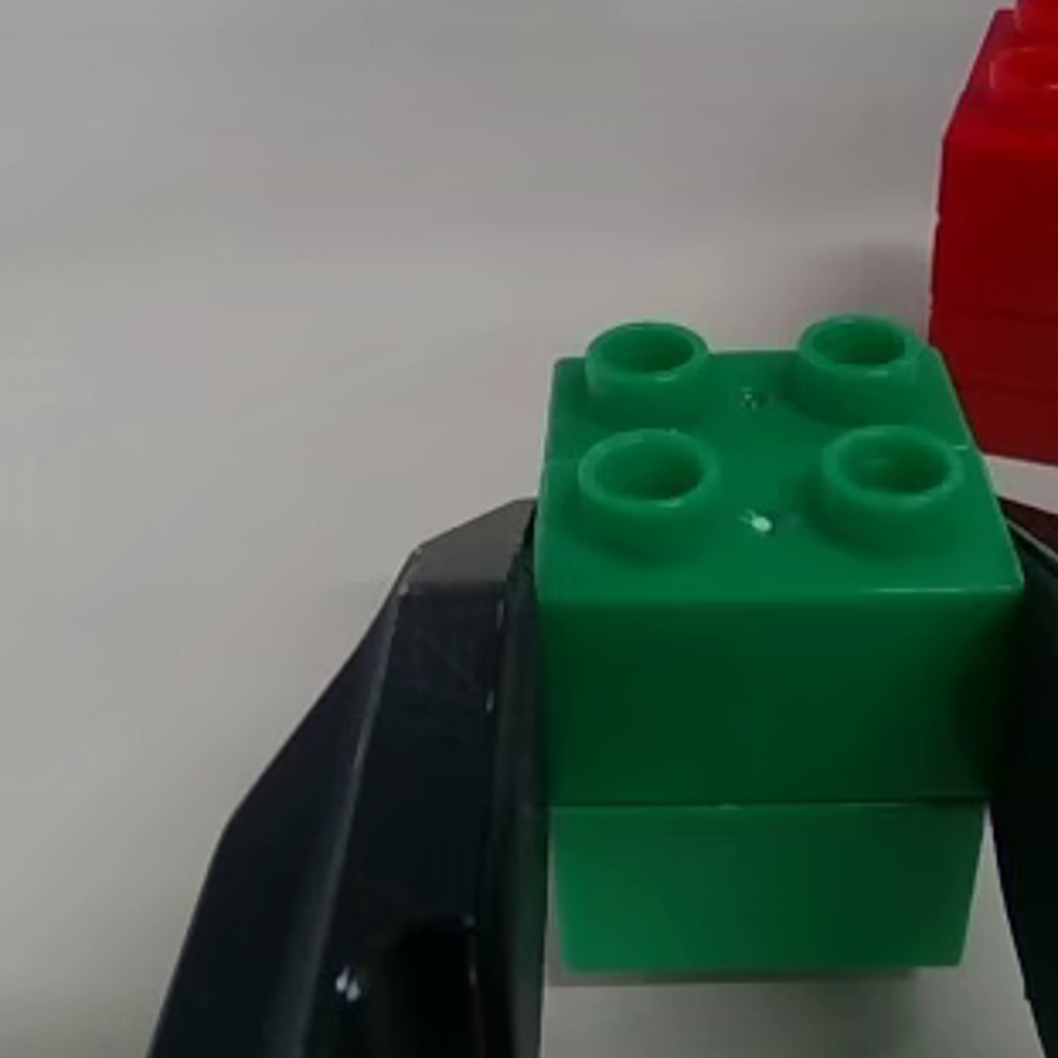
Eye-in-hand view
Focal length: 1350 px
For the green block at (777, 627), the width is 0.03 metres.
